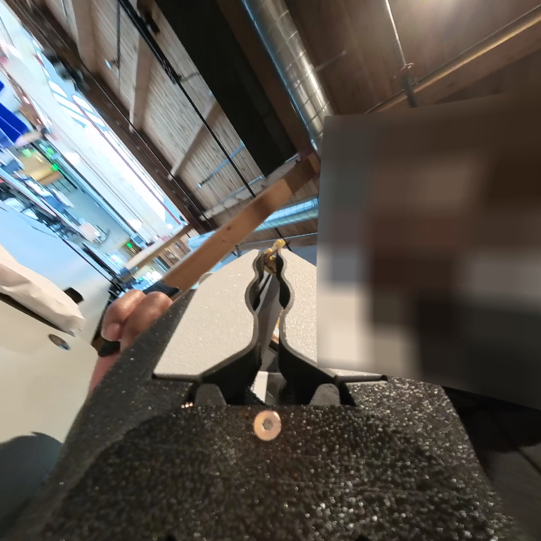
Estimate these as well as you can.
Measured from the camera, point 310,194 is 318 centimetres away.
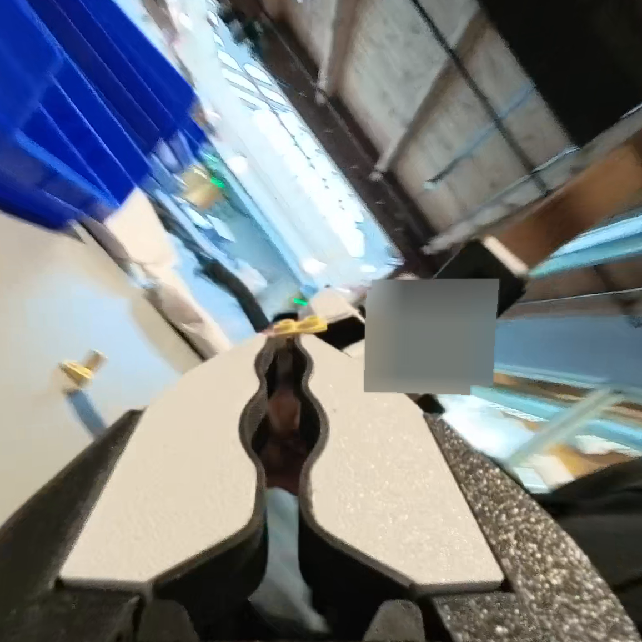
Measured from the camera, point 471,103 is 425 centimetres away.
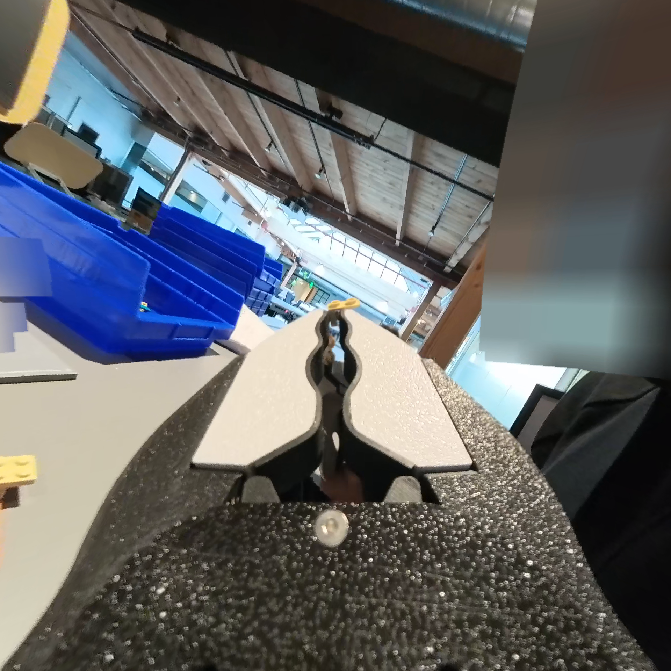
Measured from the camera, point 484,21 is 140 centimetres away.
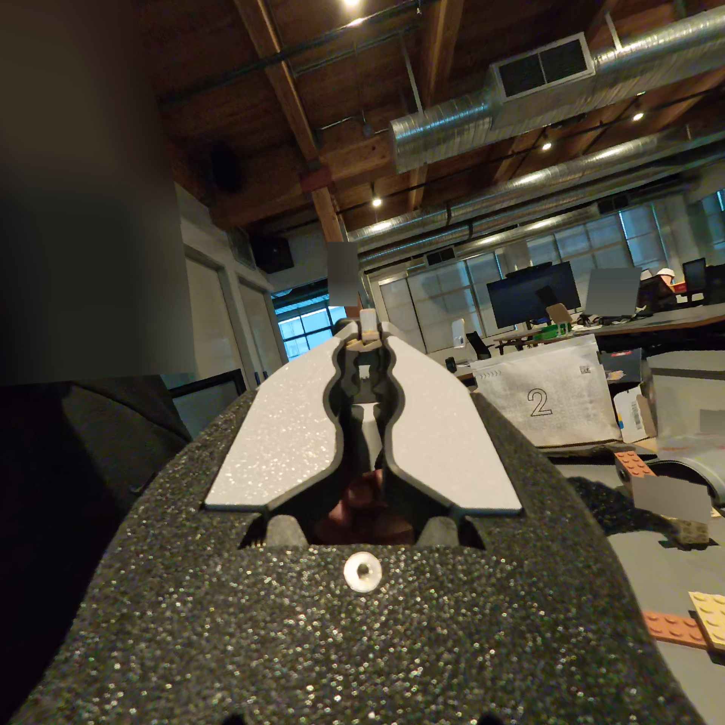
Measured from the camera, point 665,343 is 227 centimetres away.
